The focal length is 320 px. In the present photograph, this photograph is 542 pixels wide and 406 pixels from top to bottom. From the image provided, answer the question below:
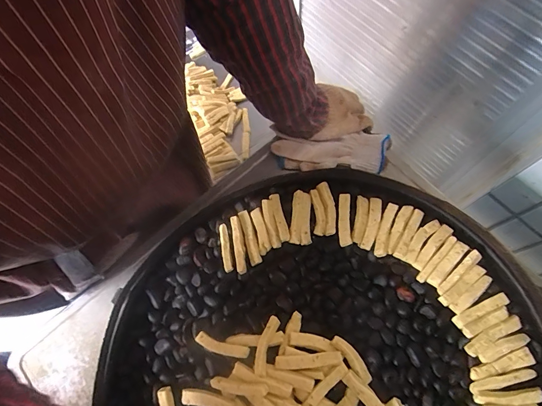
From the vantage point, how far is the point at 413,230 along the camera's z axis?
0.432m

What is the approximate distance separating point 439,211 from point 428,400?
0.780 feet

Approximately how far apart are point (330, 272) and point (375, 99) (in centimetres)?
61.6

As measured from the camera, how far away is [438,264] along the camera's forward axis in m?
0.417

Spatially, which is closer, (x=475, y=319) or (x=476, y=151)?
(x=475, y=319)

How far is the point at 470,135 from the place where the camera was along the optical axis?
2.320 ft

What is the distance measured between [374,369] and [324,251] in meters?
0.158

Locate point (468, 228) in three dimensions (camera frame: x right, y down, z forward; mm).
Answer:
(268, 35, 428)

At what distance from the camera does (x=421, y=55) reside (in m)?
0.686

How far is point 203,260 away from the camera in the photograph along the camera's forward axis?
17.87 inches

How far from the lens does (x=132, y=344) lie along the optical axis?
422mm

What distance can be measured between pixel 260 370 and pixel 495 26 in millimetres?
648

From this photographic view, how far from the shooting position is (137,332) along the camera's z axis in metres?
0.427

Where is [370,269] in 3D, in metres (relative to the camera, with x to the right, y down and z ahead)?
(0.137, 0.091, 0.437)

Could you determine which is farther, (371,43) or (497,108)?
(371,43)

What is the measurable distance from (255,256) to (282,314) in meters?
0.084

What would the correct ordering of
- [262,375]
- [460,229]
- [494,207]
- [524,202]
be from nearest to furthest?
1. [262,375]
2. [460,229]
3. [524,202]
4. [494,207]

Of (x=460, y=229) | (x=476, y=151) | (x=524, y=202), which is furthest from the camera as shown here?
(x=476, y=151)

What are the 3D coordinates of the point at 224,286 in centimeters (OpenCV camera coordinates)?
(-6.2, 11.3, 44.4)

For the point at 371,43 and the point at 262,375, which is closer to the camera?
the point at 262,375

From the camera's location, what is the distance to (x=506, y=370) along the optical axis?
1.228 feet

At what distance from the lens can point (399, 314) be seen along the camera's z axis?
0.414m

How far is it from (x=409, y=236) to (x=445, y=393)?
0.193 m
